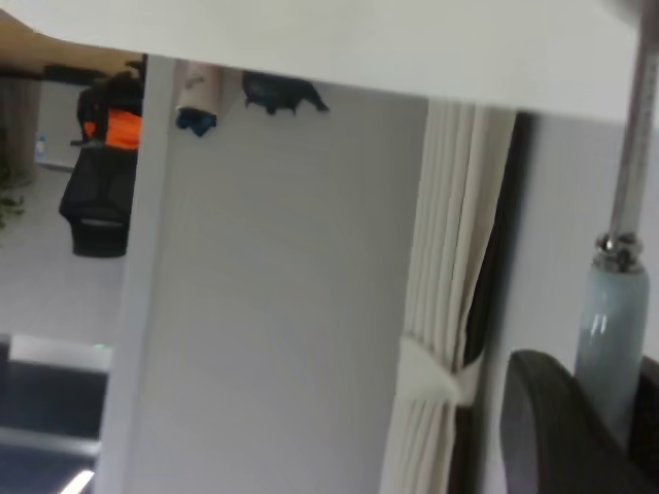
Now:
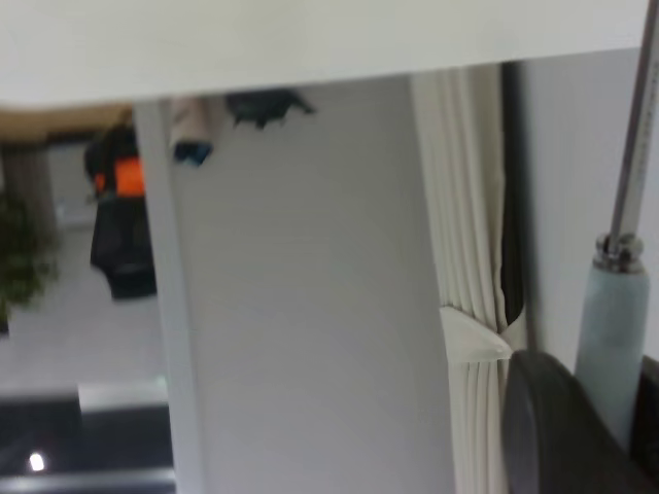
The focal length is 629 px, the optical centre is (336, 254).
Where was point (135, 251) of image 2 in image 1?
[107, 206]
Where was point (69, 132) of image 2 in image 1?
[71, 71]
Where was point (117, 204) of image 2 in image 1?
[103, 154]
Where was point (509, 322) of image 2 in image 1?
[465, 364]
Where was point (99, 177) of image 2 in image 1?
[90, 122]
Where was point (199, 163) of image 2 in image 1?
[201, 133]
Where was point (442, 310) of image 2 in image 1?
[403, 338]
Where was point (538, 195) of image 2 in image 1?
[523, 248]
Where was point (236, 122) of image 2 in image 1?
[247, 102]
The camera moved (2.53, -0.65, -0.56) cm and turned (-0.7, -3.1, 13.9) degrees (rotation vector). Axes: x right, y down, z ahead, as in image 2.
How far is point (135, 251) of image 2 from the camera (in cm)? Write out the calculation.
Match in image 1: (107, 206)
Lens distortion: small
Corrected for the turn = (107, 206) rotated by (0.7, 3.1, -13.9) degrees = (139, 251)
Parallax in x = 139 − 135 = 4 px, too small to triangulate
Depth by eye ≈ 368.0 cm
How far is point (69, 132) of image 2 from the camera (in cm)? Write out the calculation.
Match in image 1: (71, 71)
Lens distortion: small
Corrected for the turn = (71, 71) rotated by (0.7, 3.1, -13.9) degrees = (73, 131)
Parallax in x = 73 − 69 = 4 px, too small to triangulate
Depth by eye ≈ 414.1 cm
